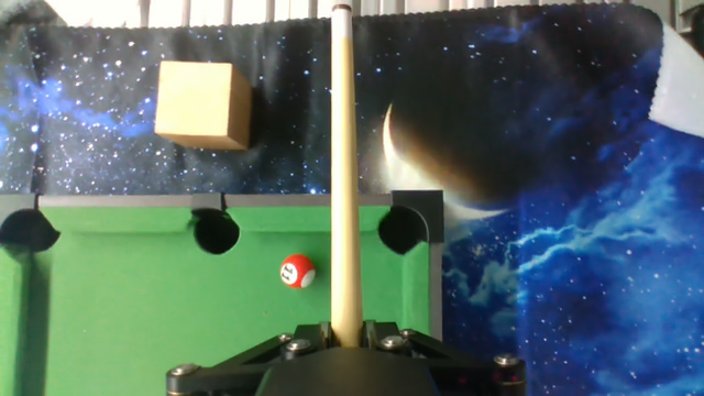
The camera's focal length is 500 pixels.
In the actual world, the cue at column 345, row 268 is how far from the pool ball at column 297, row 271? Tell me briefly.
Approximately 18 centimetres.
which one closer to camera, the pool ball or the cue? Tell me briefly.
Looks like the cue.
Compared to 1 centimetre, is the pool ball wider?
yes
